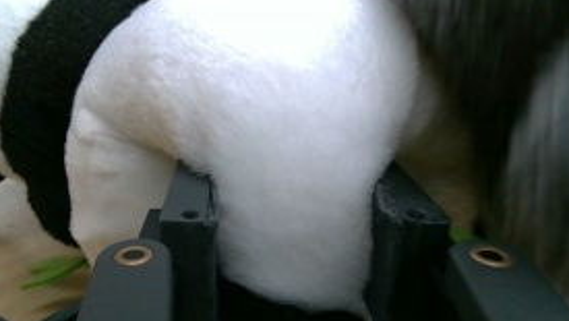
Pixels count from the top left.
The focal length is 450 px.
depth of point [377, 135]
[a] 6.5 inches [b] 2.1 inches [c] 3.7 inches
c
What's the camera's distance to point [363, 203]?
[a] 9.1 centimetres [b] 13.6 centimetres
a
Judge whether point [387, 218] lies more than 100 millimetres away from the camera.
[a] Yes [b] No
b
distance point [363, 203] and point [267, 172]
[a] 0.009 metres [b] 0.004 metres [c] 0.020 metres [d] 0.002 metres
c
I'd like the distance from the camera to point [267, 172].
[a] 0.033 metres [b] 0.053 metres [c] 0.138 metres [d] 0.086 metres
d
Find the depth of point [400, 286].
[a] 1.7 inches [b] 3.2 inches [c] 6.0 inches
b
